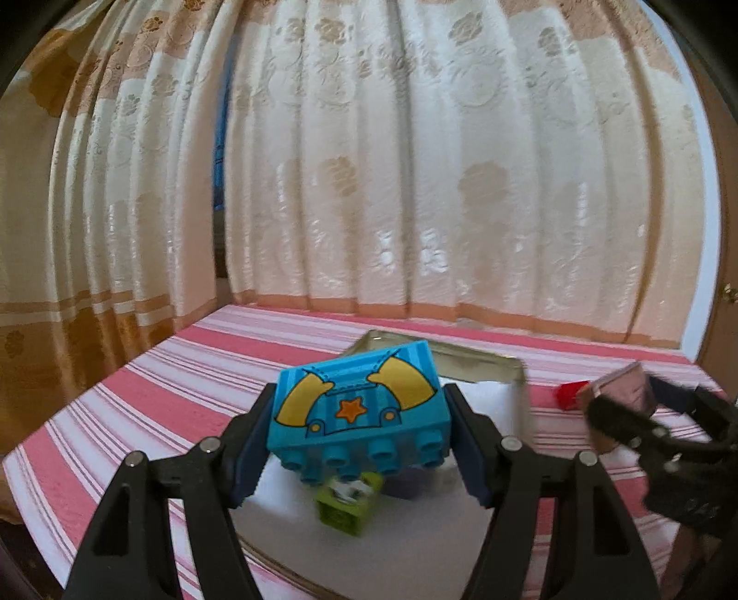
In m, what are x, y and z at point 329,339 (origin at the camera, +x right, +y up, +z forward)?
(-0.051, -0.037, 0.444)

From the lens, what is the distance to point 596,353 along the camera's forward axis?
387 millimetres

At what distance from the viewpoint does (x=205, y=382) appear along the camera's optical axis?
307mm

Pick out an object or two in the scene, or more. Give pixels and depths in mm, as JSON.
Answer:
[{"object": "purple brick", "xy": [405, 484], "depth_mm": 187}, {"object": "green brick", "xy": [347, 501], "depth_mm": 143}, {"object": "patterned curtain", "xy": [416, 161], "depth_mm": 391}, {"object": "metal tray", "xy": [485, 363], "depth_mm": 307}, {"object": "large blue toy brick", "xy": [356, 407], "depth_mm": 92}]

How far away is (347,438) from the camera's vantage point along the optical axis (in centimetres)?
8.3

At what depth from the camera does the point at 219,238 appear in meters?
0.551

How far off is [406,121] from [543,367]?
17.44 inches

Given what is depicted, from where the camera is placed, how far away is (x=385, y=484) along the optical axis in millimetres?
185

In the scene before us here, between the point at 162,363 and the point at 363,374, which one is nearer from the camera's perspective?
the point at 363,374

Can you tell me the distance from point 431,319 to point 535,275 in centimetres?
21.2

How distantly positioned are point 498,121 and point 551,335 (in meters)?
0.408

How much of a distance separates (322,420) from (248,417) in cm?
2.6

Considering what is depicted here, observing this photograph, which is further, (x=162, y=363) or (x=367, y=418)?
(x=162, y=363)

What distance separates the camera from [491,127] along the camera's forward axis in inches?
14.21

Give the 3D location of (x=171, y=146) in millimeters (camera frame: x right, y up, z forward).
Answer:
(-359, 321, 371)

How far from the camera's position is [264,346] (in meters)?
0.411

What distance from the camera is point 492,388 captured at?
301 mm

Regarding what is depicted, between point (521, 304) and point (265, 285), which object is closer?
point (521, 304)
